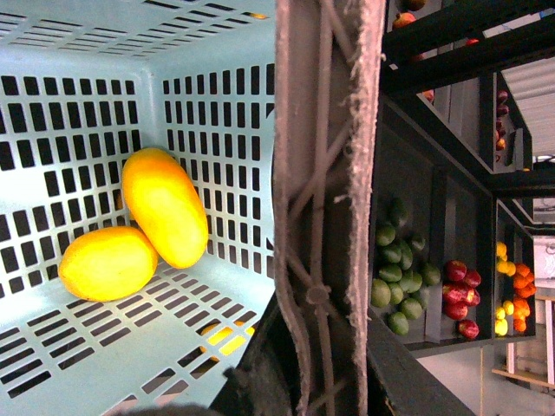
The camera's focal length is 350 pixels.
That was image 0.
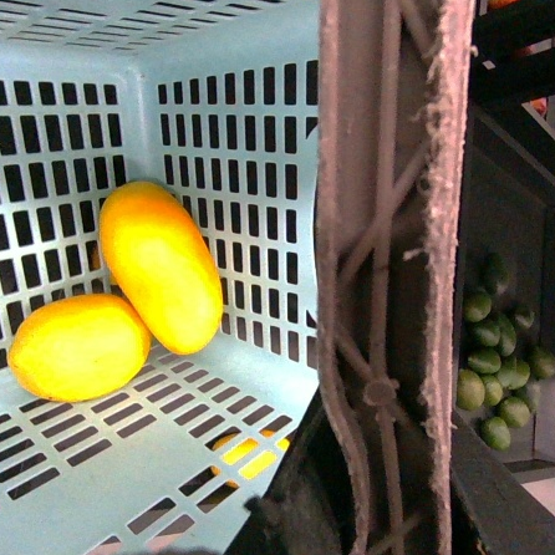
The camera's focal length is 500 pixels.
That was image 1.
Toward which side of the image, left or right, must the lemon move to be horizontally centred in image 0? Right.
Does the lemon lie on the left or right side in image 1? Left.
